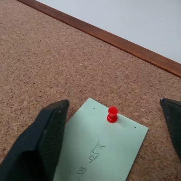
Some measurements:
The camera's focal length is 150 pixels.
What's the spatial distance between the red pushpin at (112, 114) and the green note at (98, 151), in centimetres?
Best guess: 2.5 cm.
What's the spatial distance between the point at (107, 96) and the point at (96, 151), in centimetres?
Best guess: 4.5 cm.
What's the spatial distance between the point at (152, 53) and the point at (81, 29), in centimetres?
Best guess: 9.4 cm.
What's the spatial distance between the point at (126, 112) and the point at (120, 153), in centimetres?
Best guess: 3.1 cm.
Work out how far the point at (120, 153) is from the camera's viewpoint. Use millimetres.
About 93 mm from the camera.
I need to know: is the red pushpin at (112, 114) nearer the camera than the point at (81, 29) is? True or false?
true
